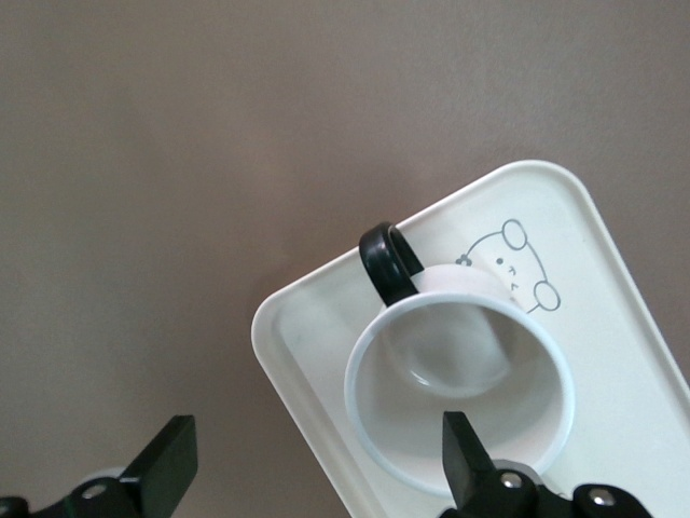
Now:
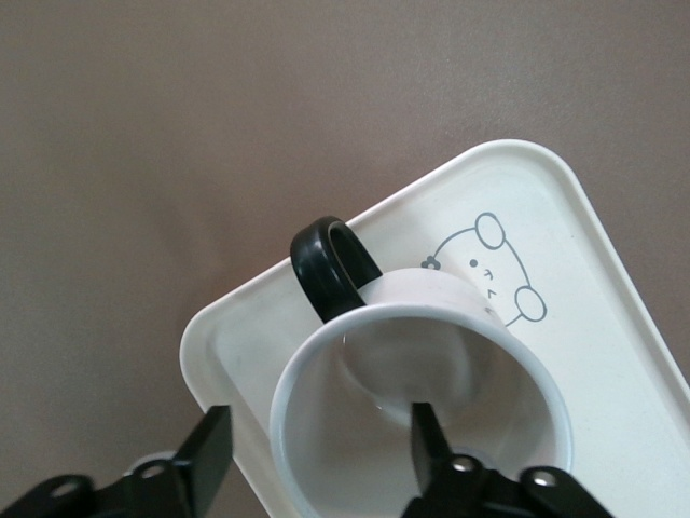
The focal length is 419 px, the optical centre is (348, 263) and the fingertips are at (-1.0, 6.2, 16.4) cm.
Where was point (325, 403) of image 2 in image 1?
[377, 372]
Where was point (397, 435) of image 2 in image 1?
[433, 401]
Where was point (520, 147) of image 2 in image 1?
[542, 167]
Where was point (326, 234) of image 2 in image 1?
[387, 236]
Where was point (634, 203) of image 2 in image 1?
[637, 214]
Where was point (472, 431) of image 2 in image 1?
[496, 399]
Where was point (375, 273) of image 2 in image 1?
[418, 267]
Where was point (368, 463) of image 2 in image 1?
[412, 421]
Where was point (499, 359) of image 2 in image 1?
[520, 341]
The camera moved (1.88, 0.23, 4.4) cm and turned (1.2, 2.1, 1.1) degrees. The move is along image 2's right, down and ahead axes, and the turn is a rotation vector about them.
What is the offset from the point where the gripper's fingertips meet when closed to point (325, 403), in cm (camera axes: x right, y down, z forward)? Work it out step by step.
In image 1: (377, 372)
Lens distortion: small
Without the rotation = (377, 372) rotated by (-1.2, -2.1, -1.1) degrees = (364, 381)
Shift in x = 364 - 325 = 39 px
Pixels from centre = 364 - 348 = 16 px
Depth = (focal length × move right - pixels from centre × move ahead) / shift = (419 × 1.88 - 16 × 4.4) / 39 = (787.72 - 70.4) / 39 = 717.32 / 39 = 18.4 cm
Right of the camera = (x - centre x) × depth / focal length = (325 - 348) × 18.4 / 419 = -1.0 cm
Down from the camera = (y - centre y) × depth / focal length = (403 - 263) × 18.4 / 419 = 6.1 cm
Offset = (right, down, depth) - fingertips = (-1.0, 6.1, 18.4) - (-1.0, 6.2, 16.4) = (0.0, -0.1, 2.0) cm
Is that point where the fingertips would close? no
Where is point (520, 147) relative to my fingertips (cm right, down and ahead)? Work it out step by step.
In image 1: (542, 167)
Lens distortion: small
Without the rotation = (542, 167) rotated by (-1.2, -2.1, -1.1) degrees = (521, 174)
Shift in y = 174 - 147 = 27 px
Pixels from centre = 174 - 263 = -89 px
Depth = (focal length × move down - pixels from centre × move ahead) / shift = (419 × 0.23 - (-89) × 4.4) / 27 = (96.37 - (-391.6)) / 27 = 487.97 / 27 = 18.1 cm
Right of the camera = (x - centre x) × depth / focal length = (520 - 348) × 18.1 / 419 = 7.4 cm
Down from the camera = (y - centre y) × depth / focal length = (147 - 263) × 18.1 / 419 = -5.0 cm
Offset = (right, down, depth) - fingertips = (7.4, -5.0, 18.1) - (-1.0, 6.2, 16.4) = (8.4, -11.2, 1.7) cm
Is that point where the fingertips would close? no
